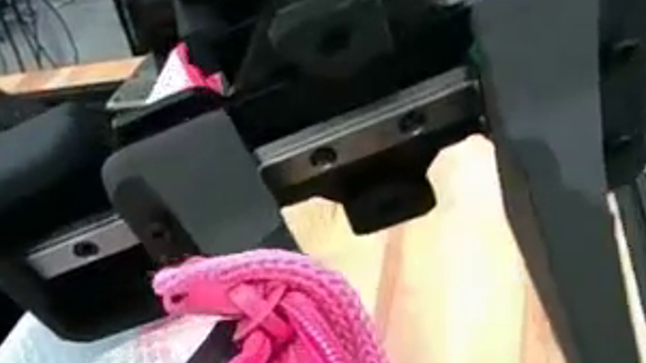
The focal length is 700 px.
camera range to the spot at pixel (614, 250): 11.5 centimetres
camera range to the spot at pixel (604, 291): 11.2 centimetres
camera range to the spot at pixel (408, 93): 16.0 centimetres
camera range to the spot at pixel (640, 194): 50.4 centimetres
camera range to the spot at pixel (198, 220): 13.3 centimetres
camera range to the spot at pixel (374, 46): 15.3 centimetres
